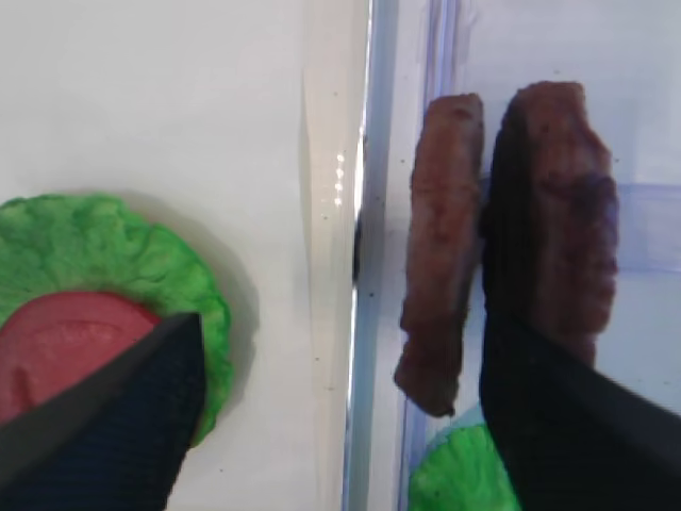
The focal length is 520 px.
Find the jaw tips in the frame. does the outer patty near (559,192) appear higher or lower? The outer patty near (559,192) is higher in the frame.
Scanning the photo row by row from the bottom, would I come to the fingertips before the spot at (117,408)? No.
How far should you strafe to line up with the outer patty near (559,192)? Around 4.6 centimetres to the right.
